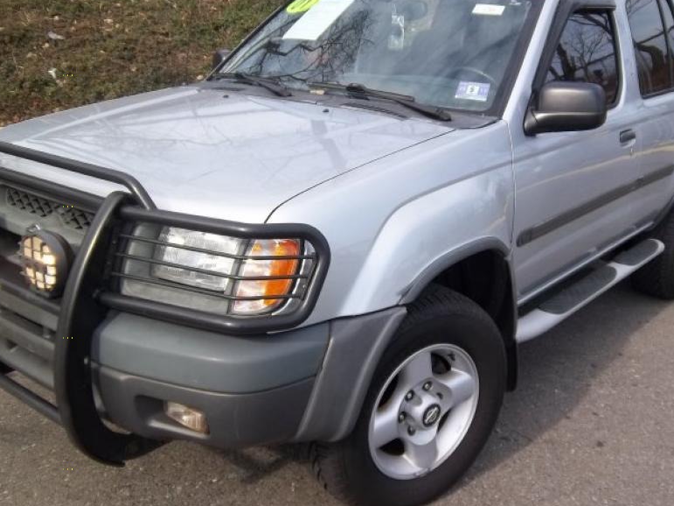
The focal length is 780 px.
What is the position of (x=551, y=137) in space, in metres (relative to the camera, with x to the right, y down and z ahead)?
(0.90, -0.48, 3.26)

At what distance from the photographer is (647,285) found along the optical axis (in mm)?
4966

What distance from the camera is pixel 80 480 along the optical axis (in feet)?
9.69

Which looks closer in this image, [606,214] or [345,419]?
[345,419]

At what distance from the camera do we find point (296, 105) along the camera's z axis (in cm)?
323

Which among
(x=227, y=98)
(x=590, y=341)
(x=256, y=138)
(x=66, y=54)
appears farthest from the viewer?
(x=66, y=54)

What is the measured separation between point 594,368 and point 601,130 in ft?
4.16

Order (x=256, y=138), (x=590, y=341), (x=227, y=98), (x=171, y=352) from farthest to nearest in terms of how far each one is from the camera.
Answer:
(x=590, y=341), (x=227, y=98), (x=256, y=138), (x=171, y=352)

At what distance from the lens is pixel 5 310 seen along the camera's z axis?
8.53ft

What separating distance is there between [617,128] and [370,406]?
6.80 ft

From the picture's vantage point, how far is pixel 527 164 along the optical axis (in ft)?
10.2

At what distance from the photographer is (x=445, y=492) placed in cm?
297

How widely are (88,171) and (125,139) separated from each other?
451 mm

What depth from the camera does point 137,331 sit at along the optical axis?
7.36ft

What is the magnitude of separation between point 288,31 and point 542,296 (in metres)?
1.81

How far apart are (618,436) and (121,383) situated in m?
2.25

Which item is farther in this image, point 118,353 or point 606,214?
point 606,214

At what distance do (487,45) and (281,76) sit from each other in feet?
3.20

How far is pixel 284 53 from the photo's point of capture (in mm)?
3793

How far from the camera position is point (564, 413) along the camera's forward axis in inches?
142

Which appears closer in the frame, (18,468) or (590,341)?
(18,468)

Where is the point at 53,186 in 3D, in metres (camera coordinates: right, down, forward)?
(-0.89, -0.21, 2.43)

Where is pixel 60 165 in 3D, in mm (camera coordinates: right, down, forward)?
(-881, -280, 2465)
